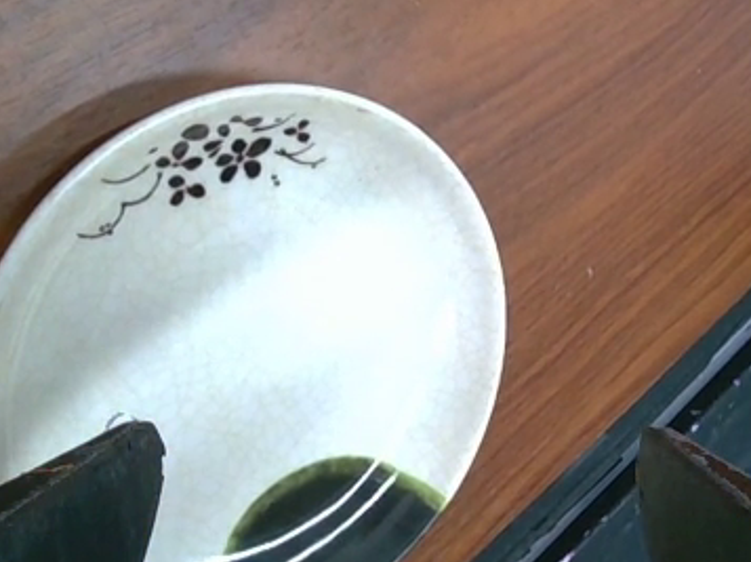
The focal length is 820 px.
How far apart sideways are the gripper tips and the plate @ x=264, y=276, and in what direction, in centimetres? left by 3.7
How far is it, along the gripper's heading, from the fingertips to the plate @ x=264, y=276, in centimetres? 6.6
